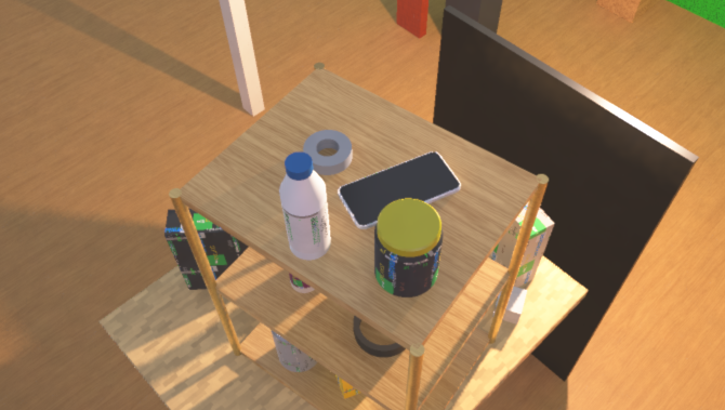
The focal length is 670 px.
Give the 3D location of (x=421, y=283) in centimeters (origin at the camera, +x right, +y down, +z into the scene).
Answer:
(6.8, 9.2, 77.4)

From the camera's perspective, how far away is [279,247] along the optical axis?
2.780 ft

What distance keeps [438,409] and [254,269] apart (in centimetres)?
42.4

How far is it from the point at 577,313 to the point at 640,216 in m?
0.50

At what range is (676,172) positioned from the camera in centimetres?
133.5

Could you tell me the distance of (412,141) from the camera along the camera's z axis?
95.1cm

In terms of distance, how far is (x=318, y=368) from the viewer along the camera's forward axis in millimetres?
1264

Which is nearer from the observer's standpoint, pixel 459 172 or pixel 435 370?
pixel 459 172

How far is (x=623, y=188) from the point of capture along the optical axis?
147.3 cm

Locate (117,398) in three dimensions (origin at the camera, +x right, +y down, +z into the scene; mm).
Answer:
(-789, 624, 2177)

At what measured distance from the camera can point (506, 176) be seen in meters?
0.91

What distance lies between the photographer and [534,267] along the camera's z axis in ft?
4.40

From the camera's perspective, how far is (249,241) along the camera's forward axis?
0.85 metres

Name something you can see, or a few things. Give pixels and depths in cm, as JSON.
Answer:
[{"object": "jar", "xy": [407, 248], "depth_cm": 71.9}, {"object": "phone", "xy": [396, 184], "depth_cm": 89.4}, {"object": "bottle", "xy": [304, 208], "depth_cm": 74.9}]

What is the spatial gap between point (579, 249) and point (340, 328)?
901 millimetres

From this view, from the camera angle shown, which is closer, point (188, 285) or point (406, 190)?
point (406, 190)

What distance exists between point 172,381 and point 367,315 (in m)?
0.64

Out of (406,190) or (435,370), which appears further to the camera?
(435,370)
